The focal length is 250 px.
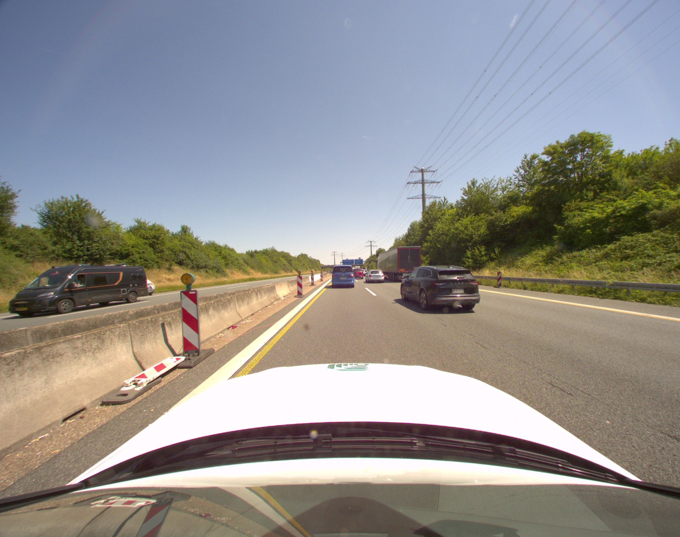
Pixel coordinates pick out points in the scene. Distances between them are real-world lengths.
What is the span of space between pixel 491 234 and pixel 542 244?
20.6 feet

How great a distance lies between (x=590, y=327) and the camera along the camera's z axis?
605 centimetres

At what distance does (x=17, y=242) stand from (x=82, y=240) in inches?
239

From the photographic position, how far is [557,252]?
68.3 ft

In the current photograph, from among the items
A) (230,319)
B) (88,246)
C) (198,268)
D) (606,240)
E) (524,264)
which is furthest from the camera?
(198,268)

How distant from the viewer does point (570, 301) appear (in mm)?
10669

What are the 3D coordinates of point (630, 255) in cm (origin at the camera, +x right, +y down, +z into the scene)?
(1650, -66, 1470)

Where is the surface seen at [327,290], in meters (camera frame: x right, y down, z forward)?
(-1.29, 1.68, 18.59)

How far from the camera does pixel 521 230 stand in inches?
1141

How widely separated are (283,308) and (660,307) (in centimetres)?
1345

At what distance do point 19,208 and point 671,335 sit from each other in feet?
134

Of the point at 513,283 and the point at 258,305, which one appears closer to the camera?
the point at 258,305

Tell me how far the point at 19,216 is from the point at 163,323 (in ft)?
106

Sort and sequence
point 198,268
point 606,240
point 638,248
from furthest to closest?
point 198,268 > point 606,240 > point 638,248

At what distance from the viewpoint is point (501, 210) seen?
33.0 meters

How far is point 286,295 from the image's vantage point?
15.0 metres

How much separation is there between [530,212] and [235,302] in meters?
30.5

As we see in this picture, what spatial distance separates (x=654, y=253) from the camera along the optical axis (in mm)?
13325

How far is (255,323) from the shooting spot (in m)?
7.31

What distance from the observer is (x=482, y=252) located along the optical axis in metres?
29.6

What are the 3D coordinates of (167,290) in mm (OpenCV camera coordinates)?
(-14292, 1860, 20476)

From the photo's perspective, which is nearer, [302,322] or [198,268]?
[302,322]

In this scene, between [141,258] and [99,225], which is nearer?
[99,225]
